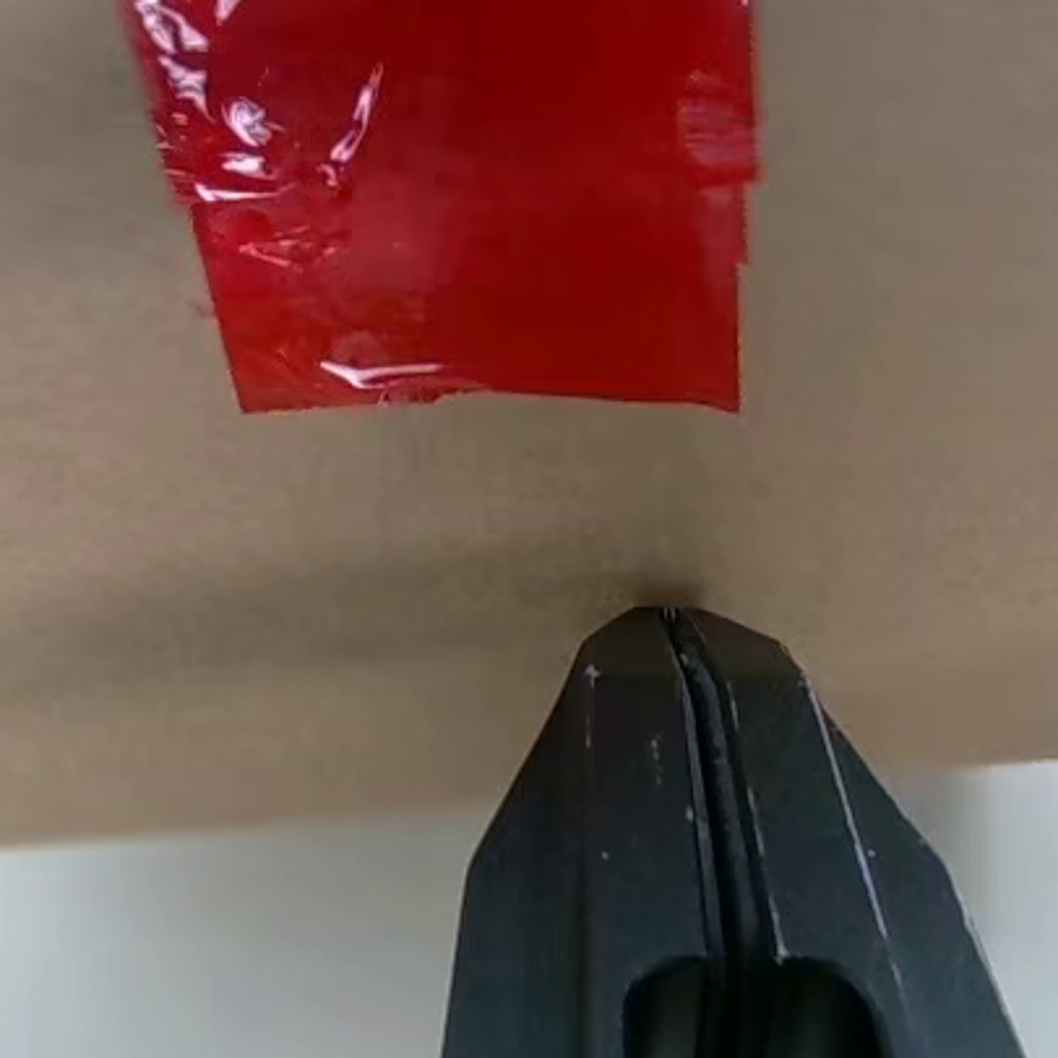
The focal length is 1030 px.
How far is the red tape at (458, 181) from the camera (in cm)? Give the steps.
Real size ~ 4.0 cm
Edge pixels: (173, 181), (749, 181)
Apparent size = 749 - 173 = 576 px
Distance from the camera = focal length * real size / apparent size = 1030 * 4.0 / 576 = 7.2 cm
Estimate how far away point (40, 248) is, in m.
0.075
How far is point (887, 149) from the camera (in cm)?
7.4
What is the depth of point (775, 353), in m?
0.082
